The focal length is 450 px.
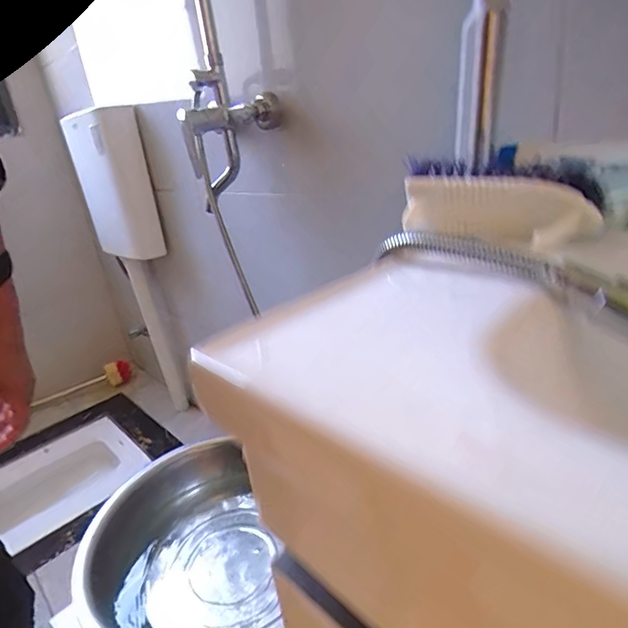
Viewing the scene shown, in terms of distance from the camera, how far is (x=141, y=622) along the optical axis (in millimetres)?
874

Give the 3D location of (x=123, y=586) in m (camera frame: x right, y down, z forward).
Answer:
(-0.393, 0.563, 0.924)

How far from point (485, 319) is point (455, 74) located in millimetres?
289

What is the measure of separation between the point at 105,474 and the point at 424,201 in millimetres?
1425

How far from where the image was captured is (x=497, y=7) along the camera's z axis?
41.0 cm

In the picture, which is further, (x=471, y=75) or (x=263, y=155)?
(x=263, y=155)

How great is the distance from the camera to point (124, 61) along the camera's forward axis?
1822mm

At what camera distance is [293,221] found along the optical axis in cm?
82.8

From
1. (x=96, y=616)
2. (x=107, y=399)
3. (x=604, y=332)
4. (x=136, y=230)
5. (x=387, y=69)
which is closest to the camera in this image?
(x=604, y=332)

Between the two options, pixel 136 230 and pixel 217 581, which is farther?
pixel 136 230

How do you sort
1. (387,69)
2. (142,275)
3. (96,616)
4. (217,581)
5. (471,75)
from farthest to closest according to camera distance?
(142,275) → (217,581) → (96,616) → (387,69) → (471,75)

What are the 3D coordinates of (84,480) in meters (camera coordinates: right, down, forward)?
(-0.720, 0.523, 1.401)

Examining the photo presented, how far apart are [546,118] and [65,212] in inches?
73.57

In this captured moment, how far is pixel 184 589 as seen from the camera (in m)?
0.925

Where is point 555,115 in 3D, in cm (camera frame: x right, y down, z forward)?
(26.8, -22.0, 49.4)

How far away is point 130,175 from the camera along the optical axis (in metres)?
1.166

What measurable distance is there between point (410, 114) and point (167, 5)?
1756mm

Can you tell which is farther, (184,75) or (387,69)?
(184,75)

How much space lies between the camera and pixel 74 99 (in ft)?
5.096

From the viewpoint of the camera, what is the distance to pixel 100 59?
1.806m

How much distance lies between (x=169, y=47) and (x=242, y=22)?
1266 millimetres

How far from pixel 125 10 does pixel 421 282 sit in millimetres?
2070

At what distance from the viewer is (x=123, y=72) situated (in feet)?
5.986
